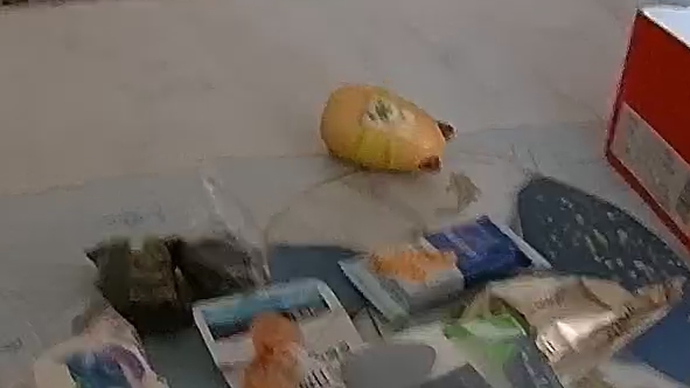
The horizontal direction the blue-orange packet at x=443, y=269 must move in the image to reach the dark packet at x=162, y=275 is left.
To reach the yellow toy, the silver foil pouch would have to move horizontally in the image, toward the left.
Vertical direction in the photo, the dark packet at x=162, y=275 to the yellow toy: up.
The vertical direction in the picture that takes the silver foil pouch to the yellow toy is up.
